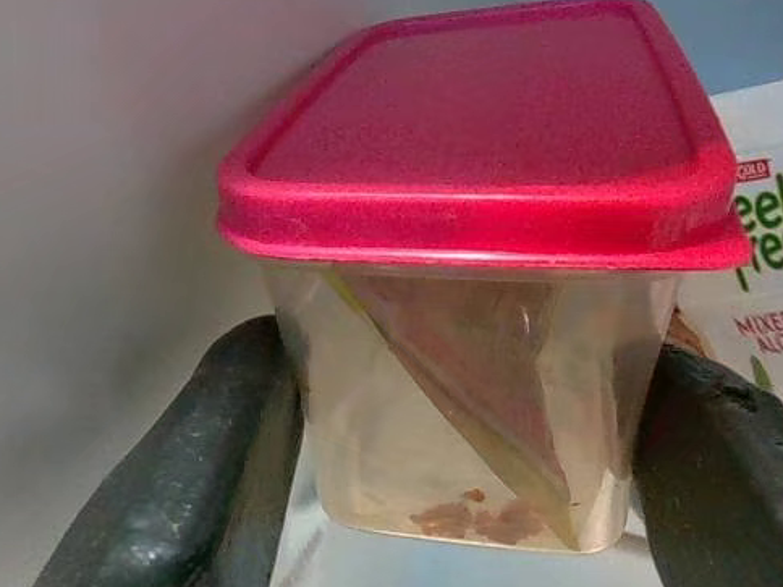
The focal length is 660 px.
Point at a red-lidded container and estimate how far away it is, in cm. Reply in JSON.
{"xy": [474, 207], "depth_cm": 6.7}
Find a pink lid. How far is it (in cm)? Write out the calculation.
Pixel: (547, 135)
Opposite edges: (259, 127), (723, 134)
Size in pixels = sqrt((723 - 259)^2 + (134 - 127)^2) = 464 px
True size ≈ 6.0 cm
Distance = focal length * true size / size in pixels = 660 * 6.0 / 464 = 8.5 cm
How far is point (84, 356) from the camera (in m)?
0.08
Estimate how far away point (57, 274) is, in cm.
7.8
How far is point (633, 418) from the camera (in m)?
0.09
